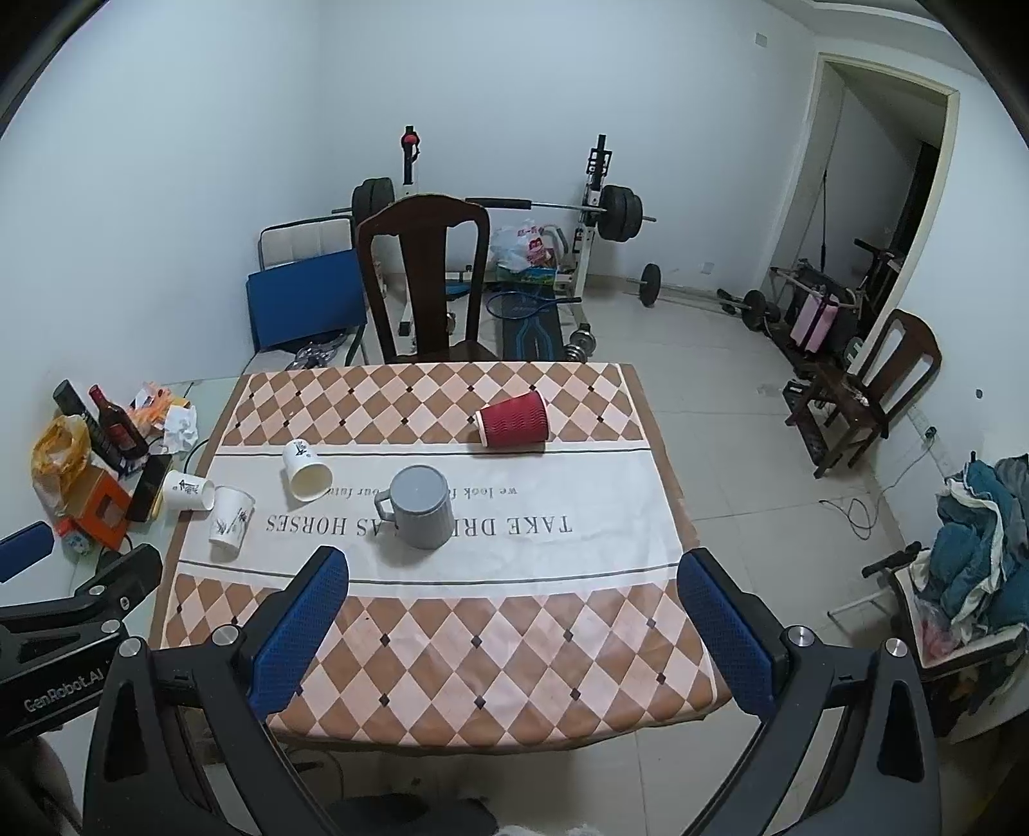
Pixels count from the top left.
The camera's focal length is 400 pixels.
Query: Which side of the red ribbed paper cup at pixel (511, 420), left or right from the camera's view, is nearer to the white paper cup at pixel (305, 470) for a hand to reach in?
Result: left
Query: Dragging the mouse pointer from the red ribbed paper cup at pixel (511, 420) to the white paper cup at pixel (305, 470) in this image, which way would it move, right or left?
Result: left
